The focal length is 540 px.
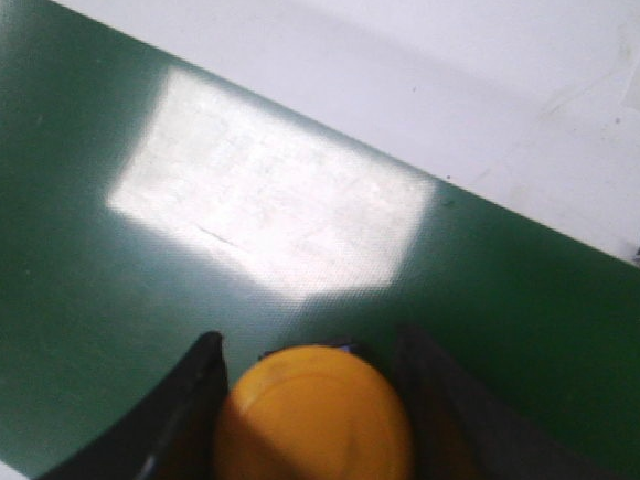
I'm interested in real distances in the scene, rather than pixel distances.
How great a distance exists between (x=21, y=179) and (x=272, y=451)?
149mm

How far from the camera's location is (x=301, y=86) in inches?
10.45

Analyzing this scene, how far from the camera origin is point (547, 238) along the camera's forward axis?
17.4cm

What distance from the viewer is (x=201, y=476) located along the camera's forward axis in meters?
0.096

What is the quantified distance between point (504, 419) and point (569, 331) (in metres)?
0.103

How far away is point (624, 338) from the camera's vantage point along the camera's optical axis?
16.9 centimetres

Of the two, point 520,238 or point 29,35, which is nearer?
point 520,238

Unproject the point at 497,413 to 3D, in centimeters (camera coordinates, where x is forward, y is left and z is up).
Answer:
(8.2, -2.6, -2.5)

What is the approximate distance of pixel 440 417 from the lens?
3.51 inches

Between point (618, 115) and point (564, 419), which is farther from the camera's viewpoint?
point (618, 115)

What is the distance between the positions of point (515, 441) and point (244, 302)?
116 millimetres

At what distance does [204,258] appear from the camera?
7.14 inches

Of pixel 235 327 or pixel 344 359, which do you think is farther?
pixel 235 327

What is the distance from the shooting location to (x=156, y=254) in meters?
0.183

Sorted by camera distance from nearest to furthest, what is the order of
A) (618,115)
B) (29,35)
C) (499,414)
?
(499,414), (29,35), (618,115)

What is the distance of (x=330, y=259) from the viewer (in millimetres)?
178

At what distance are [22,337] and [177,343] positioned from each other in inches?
2.09

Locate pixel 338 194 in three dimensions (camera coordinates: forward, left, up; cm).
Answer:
(18.1, -0.6, 1.5)

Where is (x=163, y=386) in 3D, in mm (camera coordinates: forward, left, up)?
(91, 26, -25)

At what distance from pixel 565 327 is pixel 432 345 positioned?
0.278 ft

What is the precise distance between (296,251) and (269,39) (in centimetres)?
14.0

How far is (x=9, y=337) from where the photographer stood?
7.18 inches

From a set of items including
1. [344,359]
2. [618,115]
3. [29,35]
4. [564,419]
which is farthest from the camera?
[618,115]
